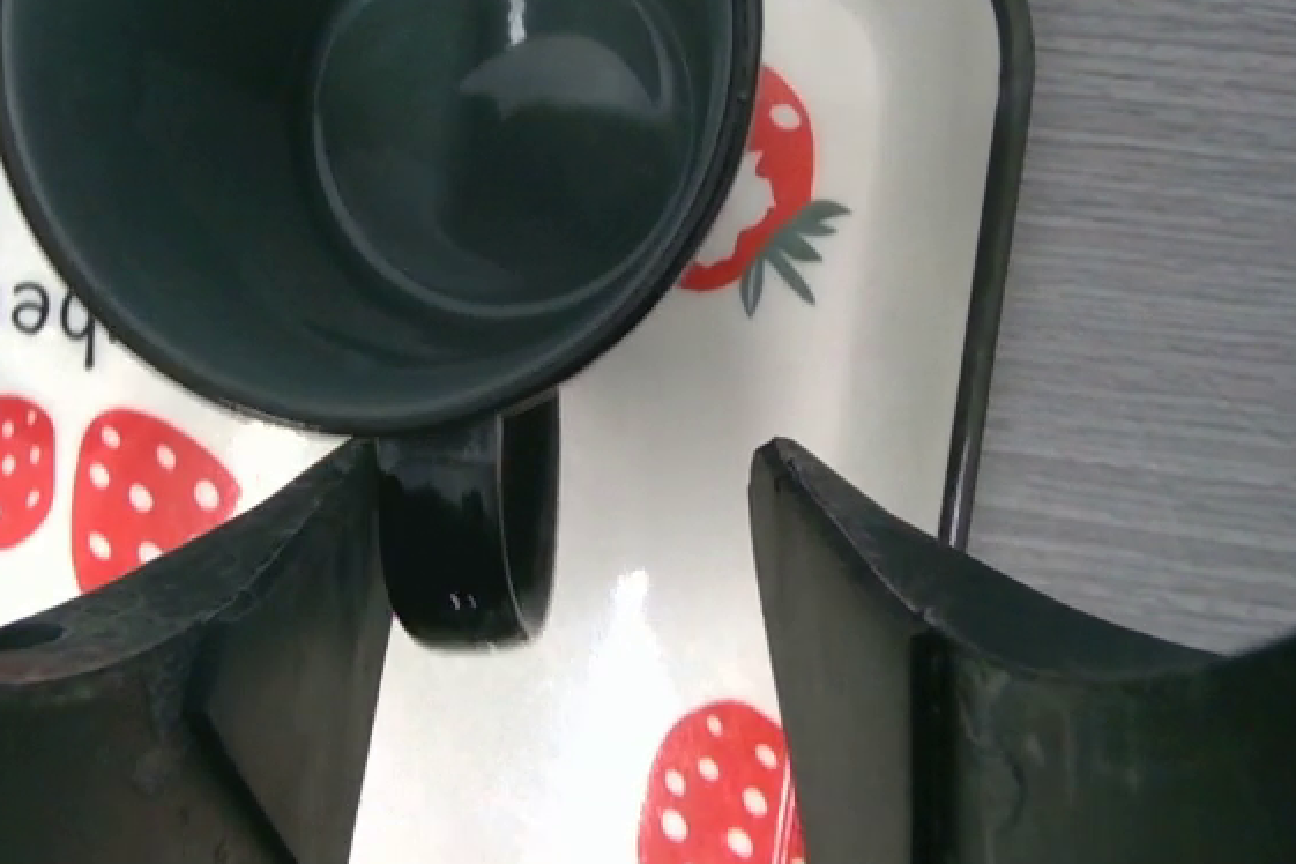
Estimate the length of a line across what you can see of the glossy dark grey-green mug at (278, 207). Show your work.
Actual span ≈ 8.0 cm
Edges: (21, 207), (719, 207)
Span in pixels = 719 - 21 = 698 px
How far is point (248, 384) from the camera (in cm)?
11.3
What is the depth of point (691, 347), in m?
0.196
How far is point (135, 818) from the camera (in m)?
0.064
